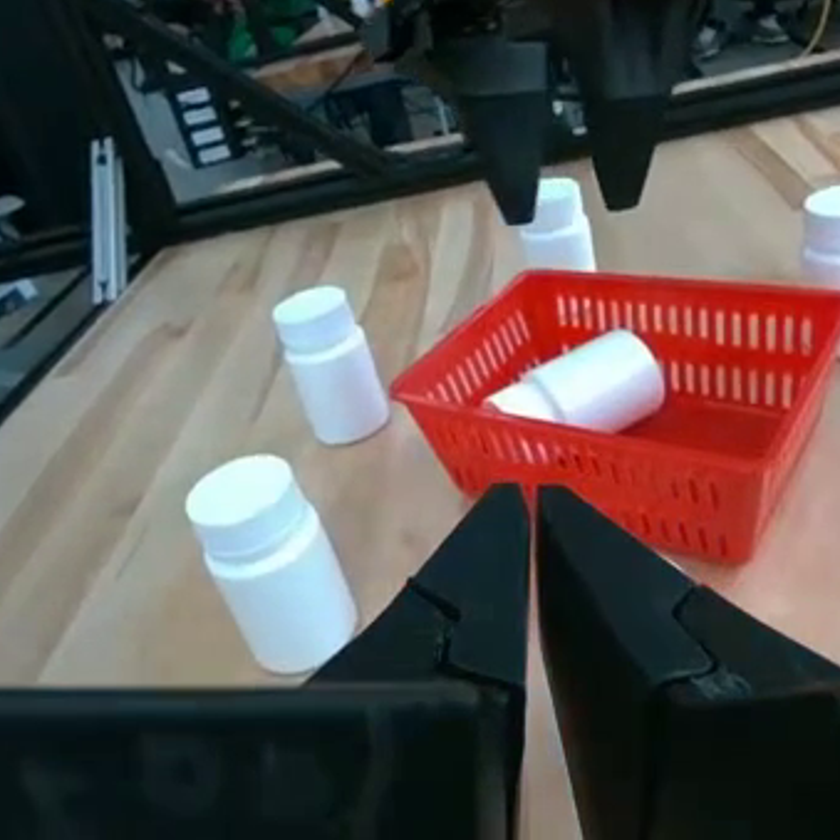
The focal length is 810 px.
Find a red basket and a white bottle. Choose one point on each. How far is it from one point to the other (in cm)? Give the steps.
Red basket: at (685, 476), depth ≈ 25.2 cm
White bottle: at (271, 563), depth ≈ 25.7 cm
Gap across the image ≈ 13.4 cm
Depth gap = 25.7 − 25.2 = 0.5 cm
Straight-line distance = √(gap across the image² + depth gap²) = √(13.4² + 0.5²) = 13.4 cm
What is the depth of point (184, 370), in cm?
51.8
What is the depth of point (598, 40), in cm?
23.7
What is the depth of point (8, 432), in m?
0.496
